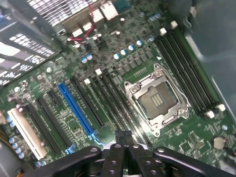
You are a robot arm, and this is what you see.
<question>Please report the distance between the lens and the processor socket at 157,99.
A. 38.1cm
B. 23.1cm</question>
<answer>B</answer>
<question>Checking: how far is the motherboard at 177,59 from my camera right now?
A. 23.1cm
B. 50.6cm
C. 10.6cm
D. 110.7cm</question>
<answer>A</answer>
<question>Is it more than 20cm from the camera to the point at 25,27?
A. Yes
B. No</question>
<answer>B</answer>
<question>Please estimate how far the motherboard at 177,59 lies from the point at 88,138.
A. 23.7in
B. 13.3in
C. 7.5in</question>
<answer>C</answer>
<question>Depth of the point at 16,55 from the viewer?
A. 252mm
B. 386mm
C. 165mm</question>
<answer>C</answer>
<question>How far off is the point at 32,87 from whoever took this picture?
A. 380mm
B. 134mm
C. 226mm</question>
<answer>C</answer>
